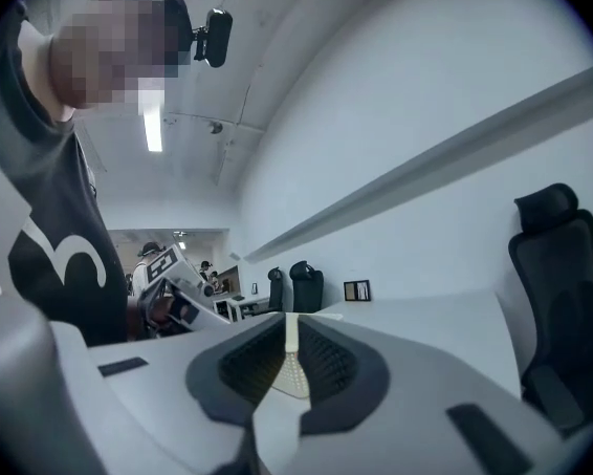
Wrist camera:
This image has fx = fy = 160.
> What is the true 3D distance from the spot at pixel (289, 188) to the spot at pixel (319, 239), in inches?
Roughly 23.1 inches
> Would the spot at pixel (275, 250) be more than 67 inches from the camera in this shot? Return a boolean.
True
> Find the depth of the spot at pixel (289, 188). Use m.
Roughly 1.528 metres
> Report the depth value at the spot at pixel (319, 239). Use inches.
Roughly 56.3 inches
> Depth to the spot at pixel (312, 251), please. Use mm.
Roughly 1503 millimetres
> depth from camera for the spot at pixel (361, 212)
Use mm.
Roughly 1054 millimetres
